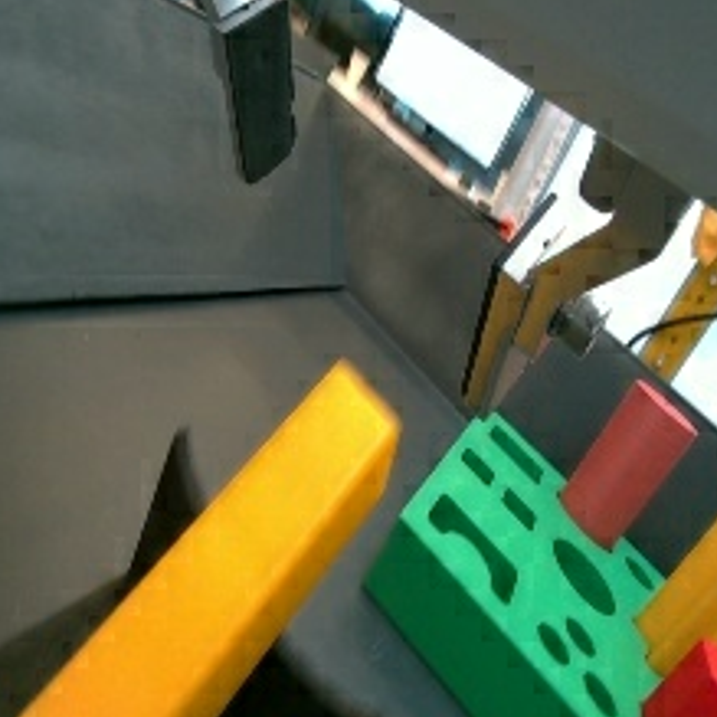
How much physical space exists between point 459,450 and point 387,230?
11.38 inches

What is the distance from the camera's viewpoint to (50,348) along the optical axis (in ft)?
1.041

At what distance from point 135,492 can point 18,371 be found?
0.091 meters

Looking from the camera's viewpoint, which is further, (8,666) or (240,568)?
(8,666)

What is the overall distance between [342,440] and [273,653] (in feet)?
0.234

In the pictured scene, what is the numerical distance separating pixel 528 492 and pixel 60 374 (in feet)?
1.166

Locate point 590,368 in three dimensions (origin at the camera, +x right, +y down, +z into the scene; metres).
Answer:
(0.246, 0.008, 0.547)

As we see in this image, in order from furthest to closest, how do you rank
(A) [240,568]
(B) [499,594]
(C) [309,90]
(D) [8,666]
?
(C) [309,90] → (B) [499,594] → (D) [8,666] → (A) [240,568]

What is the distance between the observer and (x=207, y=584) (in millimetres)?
157

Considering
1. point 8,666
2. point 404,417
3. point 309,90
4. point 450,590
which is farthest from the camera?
point 309,90

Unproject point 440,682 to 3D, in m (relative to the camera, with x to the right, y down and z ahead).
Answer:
(0.050, 0.149, 0.314)

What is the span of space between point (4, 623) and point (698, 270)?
630 millimetres

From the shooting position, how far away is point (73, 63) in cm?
36.9

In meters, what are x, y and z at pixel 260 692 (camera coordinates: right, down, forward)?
(-0.039, 0.101, 0.203)

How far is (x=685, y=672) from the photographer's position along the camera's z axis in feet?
0.964

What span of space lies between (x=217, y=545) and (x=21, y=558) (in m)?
0.127

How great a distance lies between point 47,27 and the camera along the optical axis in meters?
0.356

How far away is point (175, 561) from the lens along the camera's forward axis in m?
0.159

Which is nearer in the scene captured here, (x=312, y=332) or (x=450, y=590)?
(x=450, y=590)

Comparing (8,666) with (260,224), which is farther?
(260,224)

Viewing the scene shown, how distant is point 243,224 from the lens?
0.507 m

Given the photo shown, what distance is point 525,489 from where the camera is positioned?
43.1 centimetres

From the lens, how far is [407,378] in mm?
580
